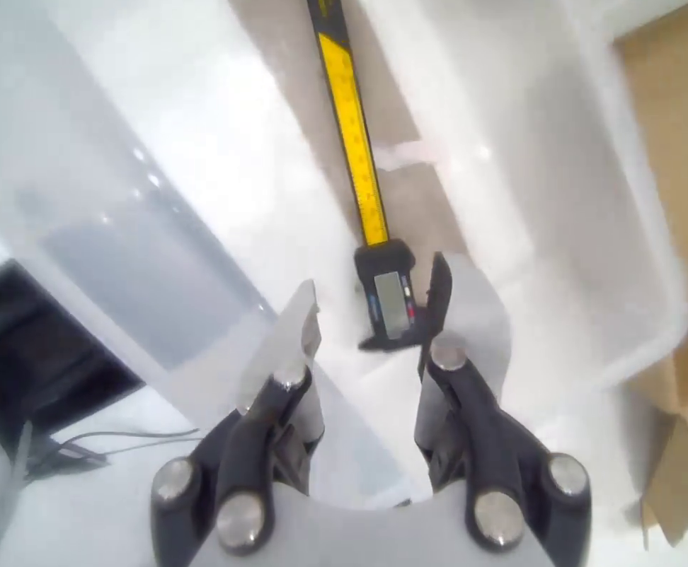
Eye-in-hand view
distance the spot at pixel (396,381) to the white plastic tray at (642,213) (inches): 7.2
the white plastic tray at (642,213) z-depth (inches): 5.0
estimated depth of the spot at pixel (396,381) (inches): 9.9
